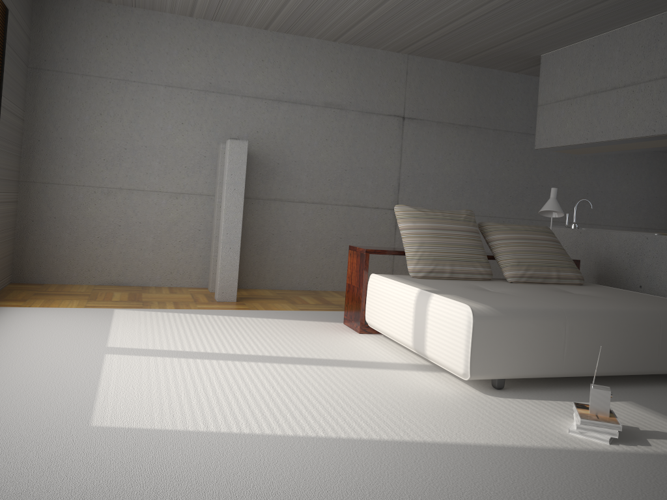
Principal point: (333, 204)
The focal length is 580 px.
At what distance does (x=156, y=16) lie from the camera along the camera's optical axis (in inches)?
259

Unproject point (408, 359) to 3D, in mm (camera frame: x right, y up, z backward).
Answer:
(531, -1110, -4100)

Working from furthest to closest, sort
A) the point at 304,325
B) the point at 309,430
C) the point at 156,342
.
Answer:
1. the point at 304,325
2. the point at 156,342
3. the point at 309,430

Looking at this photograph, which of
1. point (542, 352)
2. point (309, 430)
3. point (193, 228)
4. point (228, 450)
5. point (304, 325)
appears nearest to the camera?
point (228, 450)

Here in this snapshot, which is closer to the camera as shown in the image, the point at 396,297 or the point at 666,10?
the point at 396,297

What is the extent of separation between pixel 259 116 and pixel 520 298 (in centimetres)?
412

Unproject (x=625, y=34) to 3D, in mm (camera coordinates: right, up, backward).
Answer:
(3018, 1748, -5948)

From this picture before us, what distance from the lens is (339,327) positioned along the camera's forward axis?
198 inches

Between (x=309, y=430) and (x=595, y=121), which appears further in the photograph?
(x=595, y=121)

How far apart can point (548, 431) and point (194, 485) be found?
1.76 m

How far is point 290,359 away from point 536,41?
4837 mm

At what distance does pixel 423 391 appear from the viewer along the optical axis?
338cm

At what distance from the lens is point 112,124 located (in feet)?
21.1

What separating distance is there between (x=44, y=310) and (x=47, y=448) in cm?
291

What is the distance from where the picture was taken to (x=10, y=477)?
2.03 m

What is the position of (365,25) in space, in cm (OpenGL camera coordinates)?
(37, 203, -653)

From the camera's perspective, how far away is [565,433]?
286cm

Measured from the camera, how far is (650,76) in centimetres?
562

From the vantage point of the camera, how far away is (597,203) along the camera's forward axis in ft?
28.3

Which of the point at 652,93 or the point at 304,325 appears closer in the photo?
the point at 304,325

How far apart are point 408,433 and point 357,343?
1.78 m

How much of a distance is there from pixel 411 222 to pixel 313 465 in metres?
2.84

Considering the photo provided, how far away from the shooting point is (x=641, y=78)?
572cm
